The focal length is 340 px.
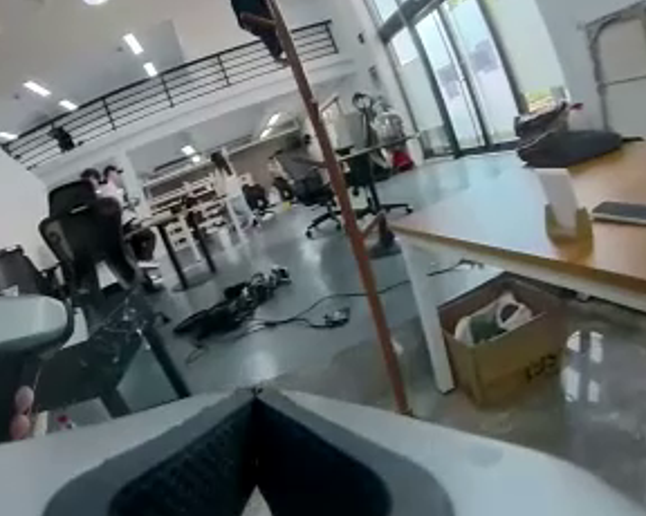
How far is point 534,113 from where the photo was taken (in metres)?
3.376

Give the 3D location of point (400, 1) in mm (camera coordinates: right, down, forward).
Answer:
(1456, -4205, 4796)

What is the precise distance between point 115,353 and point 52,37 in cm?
695.5

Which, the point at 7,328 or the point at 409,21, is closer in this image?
the point at 7,328

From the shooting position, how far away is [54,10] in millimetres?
3948

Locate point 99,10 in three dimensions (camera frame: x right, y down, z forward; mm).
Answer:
(-3984, -4637, 4435)

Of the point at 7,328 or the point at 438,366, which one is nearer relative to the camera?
the point at 7,328

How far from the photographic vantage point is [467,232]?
88.9 cm

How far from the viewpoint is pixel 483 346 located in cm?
115.7

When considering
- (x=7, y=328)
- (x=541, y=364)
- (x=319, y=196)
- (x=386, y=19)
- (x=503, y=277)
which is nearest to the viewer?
(x=7, y=328)

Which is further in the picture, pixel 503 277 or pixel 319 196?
pixel 319 196

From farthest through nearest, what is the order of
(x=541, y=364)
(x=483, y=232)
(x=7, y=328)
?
(x=541, y=364)
(x=483, y=232)
(x=7, y=328)

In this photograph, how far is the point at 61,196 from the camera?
62.88 inches

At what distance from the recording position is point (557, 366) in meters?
1.276

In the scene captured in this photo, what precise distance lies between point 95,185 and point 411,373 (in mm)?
2149

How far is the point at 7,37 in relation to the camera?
12.031 ft

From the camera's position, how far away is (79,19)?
14.135 feet

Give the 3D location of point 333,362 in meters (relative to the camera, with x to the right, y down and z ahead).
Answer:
(0.049, 0.439, 1.418)

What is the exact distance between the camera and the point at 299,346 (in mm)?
1560

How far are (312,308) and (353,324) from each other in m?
0.375

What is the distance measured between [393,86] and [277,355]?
5.977 metres

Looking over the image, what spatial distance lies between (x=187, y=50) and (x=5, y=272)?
5.613 meters

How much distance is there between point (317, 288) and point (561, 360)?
139.7cm
